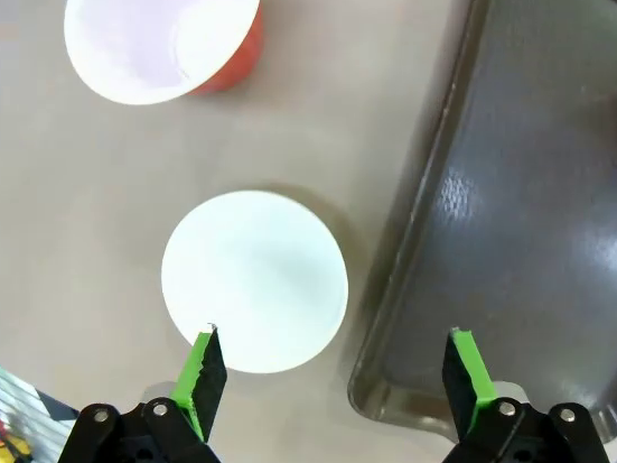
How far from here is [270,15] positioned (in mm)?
245

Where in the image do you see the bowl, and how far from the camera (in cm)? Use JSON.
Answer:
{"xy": [254, 278], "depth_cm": 23.3}

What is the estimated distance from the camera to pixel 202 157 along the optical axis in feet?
0.883

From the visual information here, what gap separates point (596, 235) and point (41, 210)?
0.443 meters

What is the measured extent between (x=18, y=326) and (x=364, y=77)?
377 millimetres

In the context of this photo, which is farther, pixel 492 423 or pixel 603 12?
pixel 603 12

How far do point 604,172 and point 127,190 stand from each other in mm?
356

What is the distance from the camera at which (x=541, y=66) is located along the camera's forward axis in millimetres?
235

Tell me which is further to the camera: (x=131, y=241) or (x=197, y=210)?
(x=131, y=241)

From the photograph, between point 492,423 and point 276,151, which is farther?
point 276,151

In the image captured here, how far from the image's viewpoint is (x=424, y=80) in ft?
0.812

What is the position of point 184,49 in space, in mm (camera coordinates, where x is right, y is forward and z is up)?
(-87, 253, 125)

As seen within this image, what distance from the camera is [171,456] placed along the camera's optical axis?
74 mm

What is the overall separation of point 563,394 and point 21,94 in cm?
53.2

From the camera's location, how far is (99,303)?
30.1 cm

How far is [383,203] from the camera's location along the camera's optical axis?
0.267m

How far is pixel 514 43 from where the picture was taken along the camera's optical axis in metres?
0.233

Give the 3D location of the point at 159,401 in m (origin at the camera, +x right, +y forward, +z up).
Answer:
(-0.038, 0.092, -0.043)
